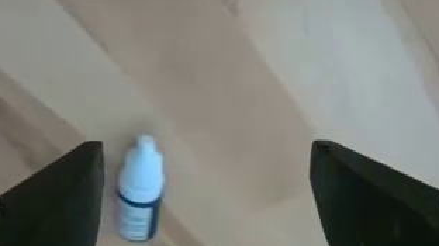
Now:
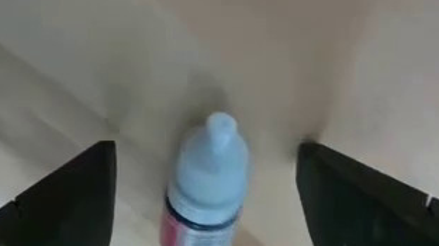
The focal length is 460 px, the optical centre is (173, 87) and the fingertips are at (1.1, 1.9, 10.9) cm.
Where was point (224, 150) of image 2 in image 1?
[149, 153]
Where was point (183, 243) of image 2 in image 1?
[125, 218]
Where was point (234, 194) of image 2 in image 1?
[156, 182]
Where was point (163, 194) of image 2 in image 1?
[115, 187]
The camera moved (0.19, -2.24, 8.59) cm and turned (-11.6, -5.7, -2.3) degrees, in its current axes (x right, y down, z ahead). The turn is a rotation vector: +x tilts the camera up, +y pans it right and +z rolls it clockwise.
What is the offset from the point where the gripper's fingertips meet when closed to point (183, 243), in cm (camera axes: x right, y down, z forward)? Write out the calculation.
Same point in image 1: (125, 218)
Lens distortion: small
With the camera's turn undone = (125, 218) rotated by (11.6, 5.7, 2.3) degrees = (169, 120)
Parallax in y = 120 − 243 = -123 px
Pixels from centre = 120 − 87 = 33 px
Depth = (focal length × move down − pixels from centre × move ahead) / parallax = (460 × (-2.24) − 33 × 8.59) / (-123) = (-1030.4 − 283.47) / (-123) = -1313.87 / (-123) = 10.7 cm
Right of the camera = (x − centre x) × depth / focal length = (183 − 173) × 10.7 / 460 = 0.2 cm
Down from the camera = (y − centre y) × depth / focal length = (243 − 87) × 10.7 / 460 = 3.6 cm
Offset = (right, down, depth) − fingertips = (0.2, 3.6, 10.7) − (1.1, 1.9, 10.9) = (-0.9, 1.7, -0.2) cm
Would the fingertips close on that exact spot? maybe
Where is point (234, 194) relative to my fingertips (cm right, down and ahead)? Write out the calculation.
Same point in image 1: (156, 182)
Lens distortion: small
With the camera's turn undone = (156, 182) rotated by (11.6, 5.7, 2.3) degrees = (200, 88)
Parallax in y = 88 − 194 = -106 px
Pixels from centre = 88 − 87 = 1 px
Depth = (focal length × move down − pixels from centre × move ahead) / parallax = (460 × (-2.24) − 1 × 8.59) / (-106) = (-1030.4 − 8.59) / (-106) = -1038.99 / (-106) = 9.8 cm
Right of the camera = (x − centre x) × depth / focal length = (234 − 173) × 9.8 / 460 = 1.3 cm
Down from the camera = (y − centre y) × depth / focal length = (194 − 87) × 9.8 / 460 = 2.3 cm
Offset = (right, down, depth) − fingertips = (1.3, 2.3, 9.8) − (1.1, 1.9, 10.9) = (0.2, 0.4, -1.1) cm
Would the fingertips close on that exact spot? yes
